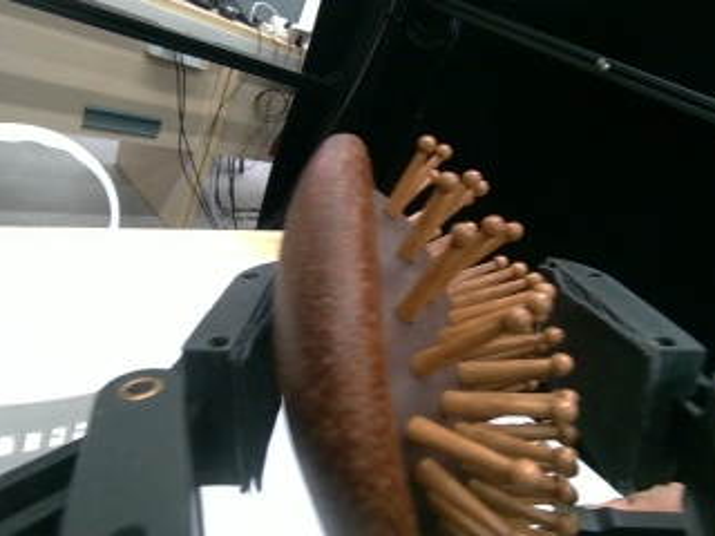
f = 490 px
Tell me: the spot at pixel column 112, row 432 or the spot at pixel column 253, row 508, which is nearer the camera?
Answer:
spot at pixel column 112, row 432
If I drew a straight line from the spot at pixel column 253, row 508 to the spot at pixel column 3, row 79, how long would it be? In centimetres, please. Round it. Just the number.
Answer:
131
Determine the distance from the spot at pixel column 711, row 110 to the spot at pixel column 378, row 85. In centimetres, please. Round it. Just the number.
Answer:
81
